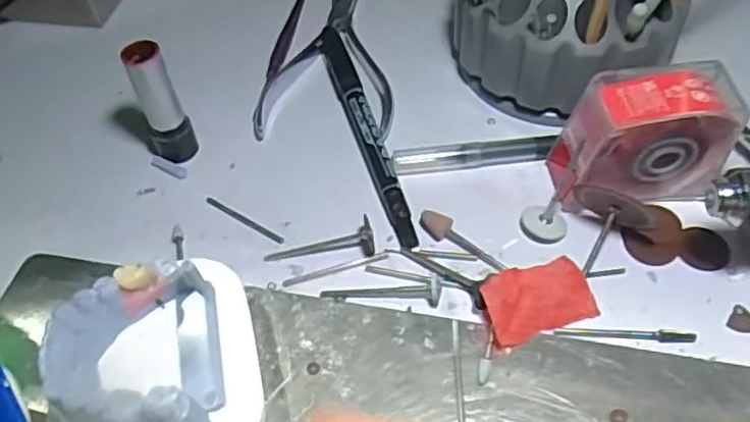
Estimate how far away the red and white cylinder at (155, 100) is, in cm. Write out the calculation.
Edge pixels: (137, 40), (181, 162)
Real span across the line of sight ≈ 5.7 cm
Span in the image = √((181 - 137)² + (162 - 40)²) = 130 px
Focal length ≈ 680 px
Depth = focal length · real span / span in the image = 680 · 5.7 / 130 = 29.8 cm
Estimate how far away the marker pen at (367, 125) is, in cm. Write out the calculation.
Edge pixels: (325, 30), (412, 248)
Real span across the line of sight ≈ 11.0 cm
Span in the image = √((412 - 325)² + (248 - 30)²) = 235 px
Depth = focal length · real span / span in the image = 680 · 11.0 / 235 = 31.8 cm
